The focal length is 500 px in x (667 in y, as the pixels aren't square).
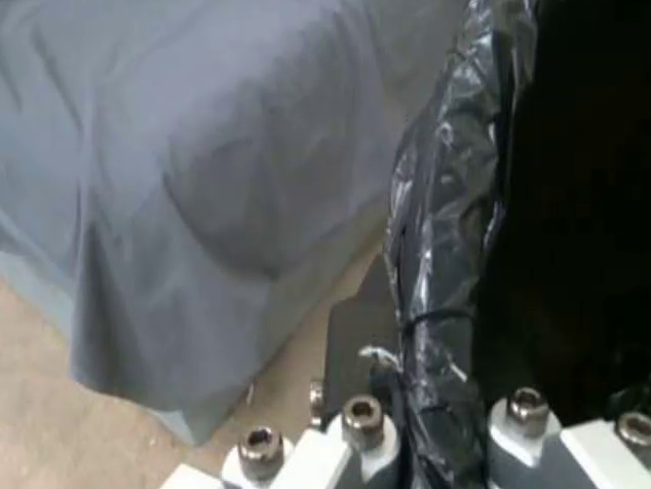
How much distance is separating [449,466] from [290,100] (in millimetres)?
434

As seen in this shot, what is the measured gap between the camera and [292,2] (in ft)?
1.827

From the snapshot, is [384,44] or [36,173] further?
[384,44]

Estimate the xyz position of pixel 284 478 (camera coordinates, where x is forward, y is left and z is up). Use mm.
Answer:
(81, 7, -29)

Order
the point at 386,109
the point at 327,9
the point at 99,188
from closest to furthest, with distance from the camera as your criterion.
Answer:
the point at 99,188 < the point at 327,9 < the point at 386,109

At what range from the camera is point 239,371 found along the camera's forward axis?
463 mm

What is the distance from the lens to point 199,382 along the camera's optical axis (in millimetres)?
458

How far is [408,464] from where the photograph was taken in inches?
3.81

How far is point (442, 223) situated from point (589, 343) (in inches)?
5.72

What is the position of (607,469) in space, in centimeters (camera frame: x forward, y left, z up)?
(7.5, -4.4, -2.6)

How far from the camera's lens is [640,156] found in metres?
0.189

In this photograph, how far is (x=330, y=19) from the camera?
545mm

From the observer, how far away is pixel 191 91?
0.458m

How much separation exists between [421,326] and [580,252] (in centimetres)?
13.0

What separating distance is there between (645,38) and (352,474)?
14.9 cm

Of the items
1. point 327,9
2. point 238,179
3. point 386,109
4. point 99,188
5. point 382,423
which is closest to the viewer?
point 382,423

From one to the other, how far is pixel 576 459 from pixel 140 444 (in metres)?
0.601

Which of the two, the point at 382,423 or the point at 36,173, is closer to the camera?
the point at 382,423

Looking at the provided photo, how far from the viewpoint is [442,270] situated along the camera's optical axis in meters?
0.101

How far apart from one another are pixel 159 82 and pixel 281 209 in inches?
5.56

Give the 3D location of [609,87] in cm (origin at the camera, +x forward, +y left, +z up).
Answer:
(17.3, -9.7, 4.0)

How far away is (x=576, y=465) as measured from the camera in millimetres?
78

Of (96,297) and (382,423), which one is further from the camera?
(96,297)
